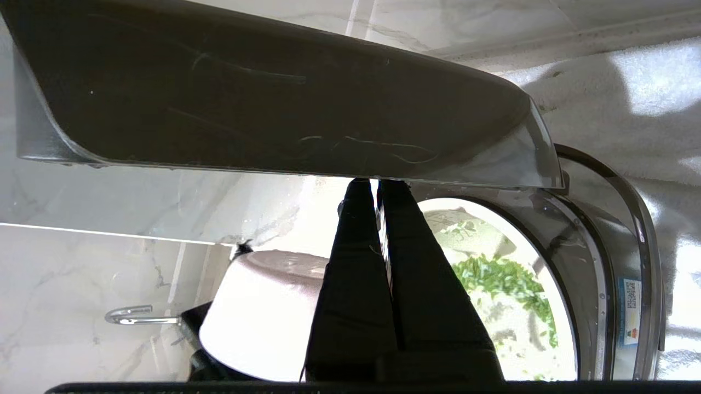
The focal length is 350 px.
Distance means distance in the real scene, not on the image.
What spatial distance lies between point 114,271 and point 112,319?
0.17 metres

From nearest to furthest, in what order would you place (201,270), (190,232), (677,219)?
(677,219) < (190,232) < (201,270)

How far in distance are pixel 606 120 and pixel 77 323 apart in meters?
1.44

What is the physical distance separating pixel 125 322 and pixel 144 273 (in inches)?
6.93

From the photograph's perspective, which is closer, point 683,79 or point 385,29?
point 683,79

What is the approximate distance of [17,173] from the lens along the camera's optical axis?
526 mm

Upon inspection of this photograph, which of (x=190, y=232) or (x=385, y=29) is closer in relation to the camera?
(x=385, y=29)

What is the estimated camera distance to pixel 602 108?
0.35 m

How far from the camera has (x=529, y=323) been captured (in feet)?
1.13

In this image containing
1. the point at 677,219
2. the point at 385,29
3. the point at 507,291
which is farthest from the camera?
the point at 385,29

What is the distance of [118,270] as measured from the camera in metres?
1.14

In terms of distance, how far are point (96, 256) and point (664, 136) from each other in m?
1.36

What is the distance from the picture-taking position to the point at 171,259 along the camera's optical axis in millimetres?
1219

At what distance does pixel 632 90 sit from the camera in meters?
0.33

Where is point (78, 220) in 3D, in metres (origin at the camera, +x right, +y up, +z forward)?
(-0.451, -0.033, 0.577)

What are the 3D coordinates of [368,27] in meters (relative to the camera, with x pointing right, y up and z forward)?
(0.021, 0.215, 0.434)

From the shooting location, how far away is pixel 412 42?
440mm

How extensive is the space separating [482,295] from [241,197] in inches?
20.17

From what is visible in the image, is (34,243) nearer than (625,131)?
No

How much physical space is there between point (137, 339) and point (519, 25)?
55.68 inches

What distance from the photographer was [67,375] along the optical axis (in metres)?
1.08

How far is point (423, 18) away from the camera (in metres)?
0.40

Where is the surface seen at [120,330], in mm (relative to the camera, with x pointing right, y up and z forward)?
(-780, -437, 1178)
